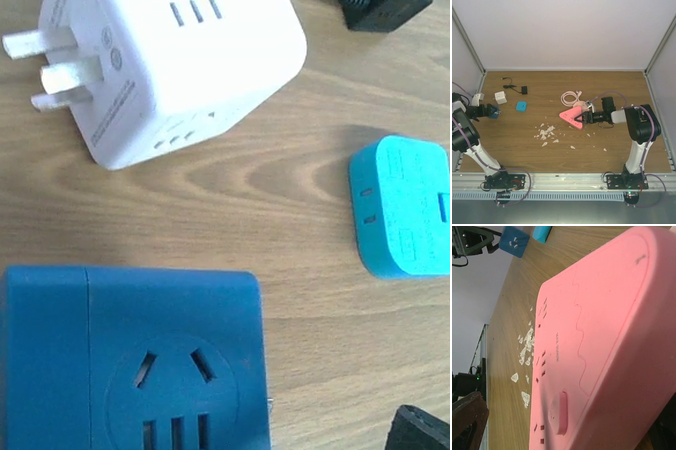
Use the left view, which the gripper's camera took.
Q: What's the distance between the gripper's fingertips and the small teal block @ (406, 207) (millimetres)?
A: 165 millimetres
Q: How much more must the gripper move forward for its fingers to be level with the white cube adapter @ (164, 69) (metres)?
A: 0.051 metres
